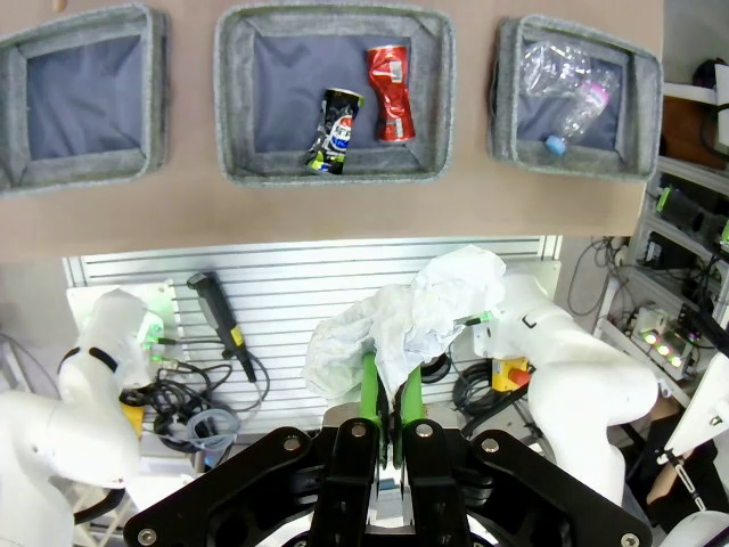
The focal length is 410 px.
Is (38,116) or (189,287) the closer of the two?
(38,116)

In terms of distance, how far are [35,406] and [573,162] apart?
883 mm

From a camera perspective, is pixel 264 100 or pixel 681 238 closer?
pixel 264 100

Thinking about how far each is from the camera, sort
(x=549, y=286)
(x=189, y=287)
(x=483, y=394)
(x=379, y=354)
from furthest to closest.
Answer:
(x=483, y=394), (x=549, y=286), (x=189, y=287), (x=379, y=354)

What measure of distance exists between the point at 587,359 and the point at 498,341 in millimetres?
241

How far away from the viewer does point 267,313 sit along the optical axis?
2.629 ft

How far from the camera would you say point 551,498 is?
0.263ft

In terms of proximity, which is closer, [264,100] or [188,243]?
[264,100]

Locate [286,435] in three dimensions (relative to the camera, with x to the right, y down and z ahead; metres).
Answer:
(-0.023, 0.042, 0.105)

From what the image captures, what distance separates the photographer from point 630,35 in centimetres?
52.6

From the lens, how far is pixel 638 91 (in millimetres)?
528

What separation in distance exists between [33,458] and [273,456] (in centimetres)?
53.4

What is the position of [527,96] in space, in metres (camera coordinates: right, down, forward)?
(0.236, -0.274, 0.550)

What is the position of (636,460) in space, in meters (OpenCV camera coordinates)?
(1.541, 1.054, 1.893)

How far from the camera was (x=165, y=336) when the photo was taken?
766mm

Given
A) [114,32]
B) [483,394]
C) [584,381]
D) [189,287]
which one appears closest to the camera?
[114,32]

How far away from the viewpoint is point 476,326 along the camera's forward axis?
86.4cm

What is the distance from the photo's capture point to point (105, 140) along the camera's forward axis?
472 millimetres

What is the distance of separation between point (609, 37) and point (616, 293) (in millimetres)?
1780

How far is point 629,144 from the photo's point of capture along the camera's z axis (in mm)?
586

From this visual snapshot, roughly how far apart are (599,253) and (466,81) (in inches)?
61.38

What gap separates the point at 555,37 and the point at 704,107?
1746 millimetres

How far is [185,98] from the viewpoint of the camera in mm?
478
